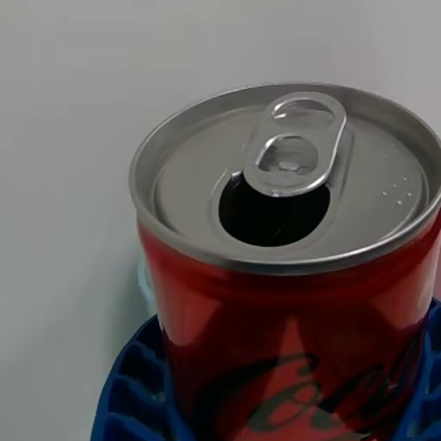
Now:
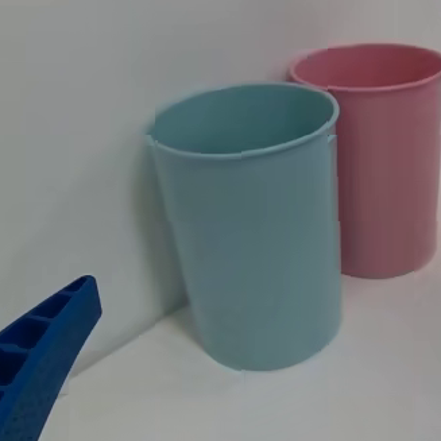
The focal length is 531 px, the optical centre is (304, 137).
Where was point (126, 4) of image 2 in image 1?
[129, 104]
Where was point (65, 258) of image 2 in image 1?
[12, 415]
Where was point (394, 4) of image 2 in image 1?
[423, 102]
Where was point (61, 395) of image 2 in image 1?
out of view
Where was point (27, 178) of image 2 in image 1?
out of view
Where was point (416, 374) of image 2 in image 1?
out of view
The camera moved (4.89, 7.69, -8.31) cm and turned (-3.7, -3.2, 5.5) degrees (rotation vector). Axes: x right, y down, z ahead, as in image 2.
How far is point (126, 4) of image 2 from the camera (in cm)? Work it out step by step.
Match in image 1: (129, 104)
Lens distortion: small
Without the rotation = (129, 104) rotated by (3.7, 3.2, -5.5) degrees = (157, 86)
Parallax in y = 86 - 4 = 82 px
Pixels from centre = 86 - 137 = -51 px
Depth = (focal length * move down - pixels from centre * move ahead) / parallax = (531 * 7.69 - (-51) * (-8.31)) / 82 = (4083.39 - 423.81) / 82 = 3659.58 / 82 = 44.6 cm
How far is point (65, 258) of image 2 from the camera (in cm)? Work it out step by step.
Match in image 1: (12, 415)
Lens distortion: small
Without the rotation = (12, 415) rotated by (3.7, 3.2, -5.5) degrees = (82, 390)
Parallax in y = 390 - 258 = 132 px
Pixels from centre = 390 - 137 = 253 px
Depth = (focal length * move down - pixels from centre * move ahead) / parallax = (531 * 7.69 - 253 * (-8.31)) / 132 = (4083.39 - (-2102.43)) / 132 = 6185.82 / 132 = 46.9 cm
